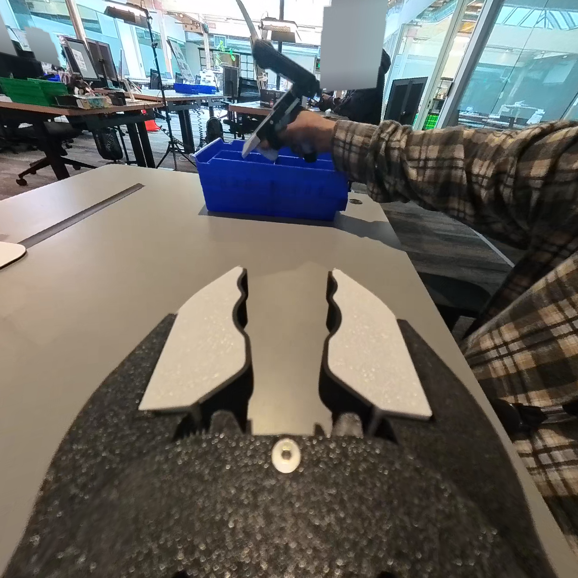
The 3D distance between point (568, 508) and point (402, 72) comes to six hundred eighty-seven centimetres.
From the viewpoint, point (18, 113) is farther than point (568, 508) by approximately one hundred fifty-five centimetres.
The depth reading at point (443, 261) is one hundred ninety-two centimetres.
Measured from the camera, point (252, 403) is twenty-one centimetres away.
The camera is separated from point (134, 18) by two hundred eleven centimetres.
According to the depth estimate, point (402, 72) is four hundred ninety centimetres from the camera.
